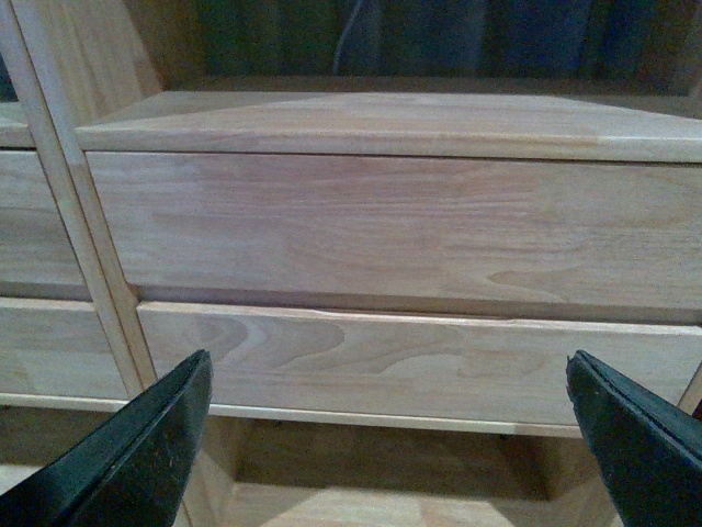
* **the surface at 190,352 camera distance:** 18.6 in
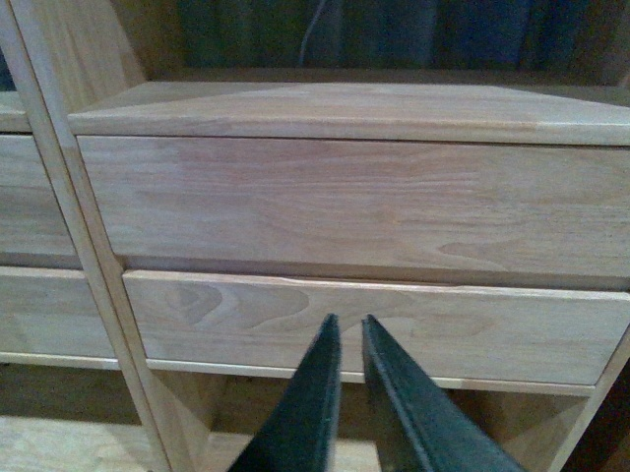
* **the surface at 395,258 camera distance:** 15.7 in
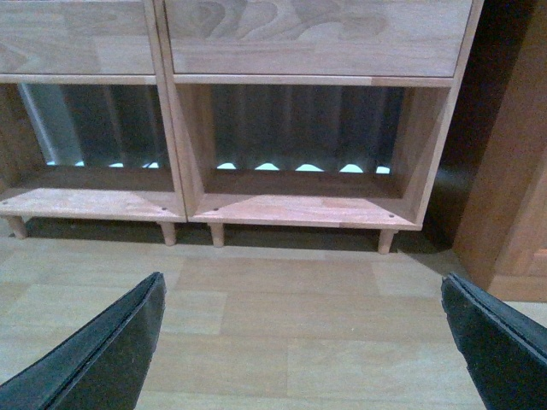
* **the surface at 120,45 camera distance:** 26.2 in
